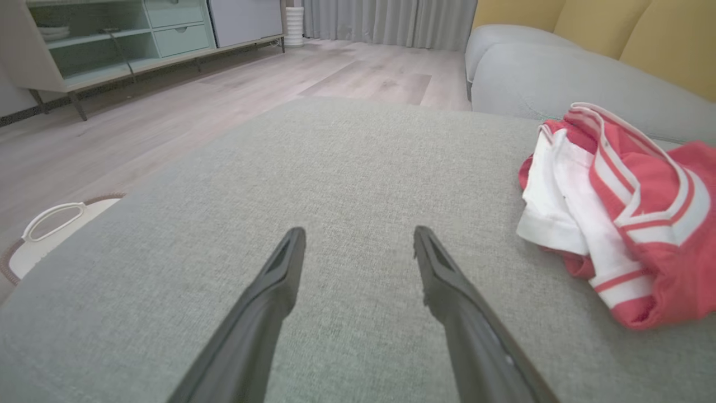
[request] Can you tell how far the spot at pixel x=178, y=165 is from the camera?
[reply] 11.2 inches
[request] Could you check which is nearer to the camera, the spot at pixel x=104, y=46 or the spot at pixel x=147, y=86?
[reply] the spot at pixel x=104, y=46
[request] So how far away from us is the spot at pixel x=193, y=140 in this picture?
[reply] 44.0 inches
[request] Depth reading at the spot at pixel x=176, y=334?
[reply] 5.8 inches
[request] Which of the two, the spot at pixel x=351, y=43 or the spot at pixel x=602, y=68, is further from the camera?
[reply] the spot at pixel x=351, y=43
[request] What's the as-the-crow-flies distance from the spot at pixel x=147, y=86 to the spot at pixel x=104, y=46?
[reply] 14.0 inches
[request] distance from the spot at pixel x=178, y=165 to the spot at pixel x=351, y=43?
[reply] 139.4 inches
